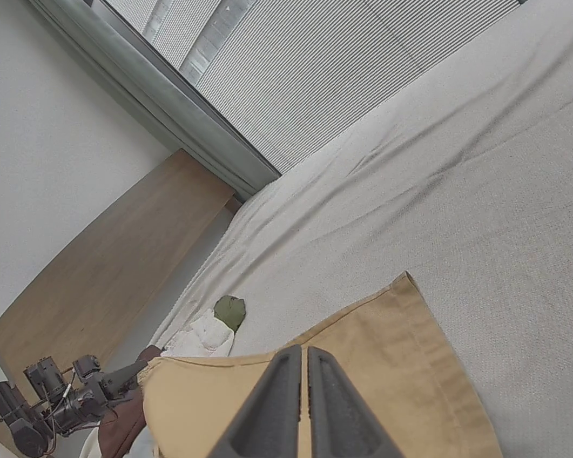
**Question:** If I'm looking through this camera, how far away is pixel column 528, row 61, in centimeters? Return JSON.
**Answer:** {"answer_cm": 33.7}

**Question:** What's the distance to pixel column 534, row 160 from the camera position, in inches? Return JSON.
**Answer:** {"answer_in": 9.3}

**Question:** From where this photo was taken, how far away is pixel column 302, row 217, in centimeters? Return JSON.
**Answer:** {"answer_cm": 66.7}

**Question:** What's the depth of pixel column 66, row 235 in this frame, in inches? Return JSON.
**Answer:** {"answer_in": 38.9}

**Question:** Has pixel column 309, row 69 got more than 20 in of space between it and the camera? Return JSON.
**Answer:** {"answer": true}

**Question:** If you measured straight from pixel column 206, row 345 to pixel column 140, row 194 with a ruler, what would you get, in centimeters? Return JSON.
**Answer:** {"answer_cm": 95.0}

